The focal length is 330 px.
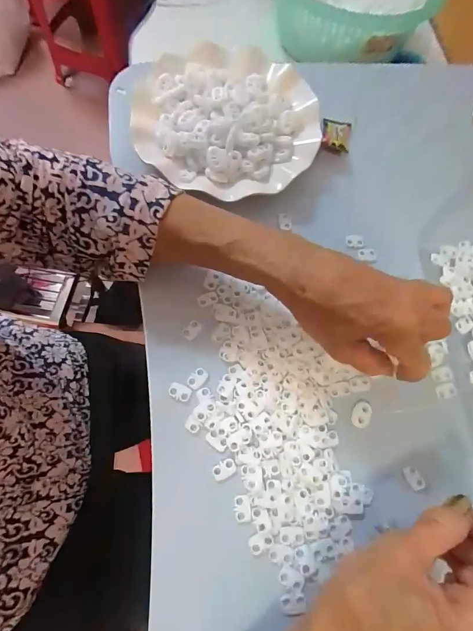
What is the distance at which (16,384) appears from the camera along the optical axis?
1.052 ft

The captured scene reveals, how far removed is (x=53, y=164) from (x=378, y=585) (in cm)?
34.2

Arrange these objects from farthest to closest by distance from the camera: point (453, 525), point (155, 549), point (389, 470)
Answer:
point (389, 470) → point (155, 549) → point (453, 525)

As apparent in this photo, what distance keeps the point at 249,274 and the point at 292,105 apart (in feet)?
0.75

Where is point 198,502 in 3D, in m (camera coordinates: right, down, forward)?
(-0.029, 0.142, 0.246)

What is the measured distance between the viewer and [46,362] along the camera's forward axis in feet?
1.25

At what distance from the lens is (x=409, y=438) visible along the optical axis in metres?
0.27

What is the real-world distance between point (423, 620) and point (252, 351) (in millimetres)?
194

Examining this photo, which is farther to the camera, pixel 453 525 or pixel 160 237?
pixel 160 237

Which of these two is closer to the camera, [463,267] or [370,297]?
[370,297]

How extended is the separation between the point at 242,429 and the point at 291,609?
12.5 cm

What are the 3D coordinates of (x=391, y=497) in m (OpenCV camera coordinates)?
(0.122, 0.144, 0.254)

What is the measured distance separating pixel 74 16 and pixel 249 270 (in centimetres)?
185.0

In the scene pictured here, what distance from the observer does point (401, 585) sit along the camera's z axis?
17.1cm

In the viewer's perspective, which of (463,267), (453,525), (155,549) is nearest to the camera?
(453,525)

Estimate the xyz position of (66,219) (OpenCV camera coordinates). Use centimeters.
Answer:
(-13.0, -7.2, 25.8)

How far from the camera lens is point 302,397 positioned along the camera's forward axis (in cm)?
27.2

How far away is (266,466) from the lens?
0.841ft

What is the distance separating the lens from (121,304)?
111.8 cm

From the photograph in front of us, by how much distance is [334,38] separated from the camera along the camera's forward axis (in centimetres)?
46.1

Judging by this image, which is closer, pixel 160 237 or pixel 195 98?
pixel 160 237

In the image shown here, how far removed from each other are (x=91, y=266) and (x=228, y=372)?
0.15 metres

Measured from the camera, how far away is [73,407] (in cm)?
37.5
